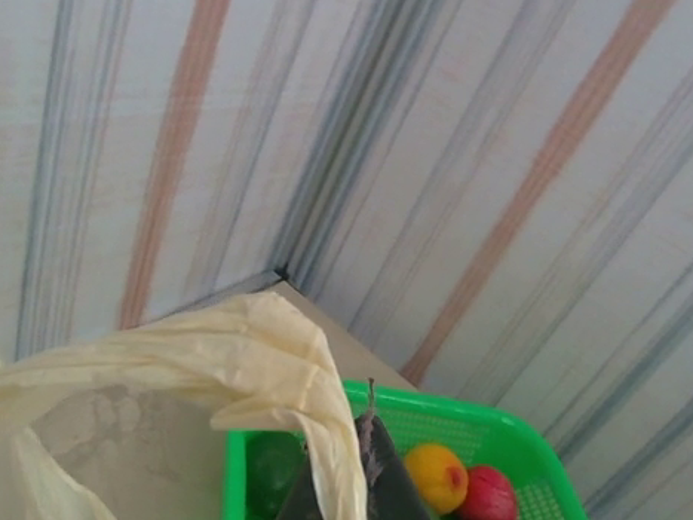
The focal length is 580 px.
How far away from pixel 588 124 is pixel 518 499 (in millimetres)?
433

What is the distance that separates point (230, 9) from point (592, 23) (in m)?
0.391

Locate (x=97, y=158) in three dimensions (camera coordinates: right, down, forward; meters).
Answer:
(-0.220, -0.090, 0.504)

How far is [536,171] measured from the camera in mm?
702

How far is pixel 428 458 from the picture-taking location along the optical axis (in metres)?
0.613

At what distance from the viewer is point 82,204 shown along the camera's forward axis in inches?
20.59

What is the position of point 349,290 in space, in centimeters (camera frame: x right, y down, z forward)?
(0.5, 4.6, 89.4)

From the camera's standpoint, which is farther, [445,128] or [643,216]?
[445,128]

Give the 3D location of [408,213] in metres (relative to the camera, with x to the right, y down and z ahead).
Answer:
(0.087, -0.065, 0.806)

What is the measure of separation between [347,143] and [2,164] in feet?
1.531

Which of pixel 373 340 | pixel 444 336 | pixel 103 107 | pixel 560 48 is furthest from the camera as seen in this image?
pixel 373 340

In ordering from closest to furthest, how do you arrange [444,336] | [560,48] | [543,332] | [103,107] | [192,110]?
[103,107], [192,110], [560,48], [543,332], [444,336]

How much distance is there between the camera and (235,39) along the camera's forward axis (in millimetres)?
548

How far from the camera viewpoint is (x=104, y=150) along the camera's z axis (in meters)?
0.506

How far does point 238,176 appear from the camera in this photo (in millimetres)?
694

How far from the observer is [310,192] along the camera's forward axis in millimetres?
845

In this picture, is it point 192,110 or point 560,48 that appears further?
point 560,48

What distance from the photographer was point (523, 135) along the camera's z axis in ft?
2.292

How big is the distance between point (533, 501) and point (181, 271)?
19.27 inches

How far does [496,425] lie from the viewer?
2.188 feet

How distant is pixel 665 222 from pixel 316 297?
0.503m

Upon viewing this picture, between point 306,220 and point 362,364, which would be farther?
point 306,220

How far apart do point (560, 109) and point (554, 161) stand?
0.061 metres
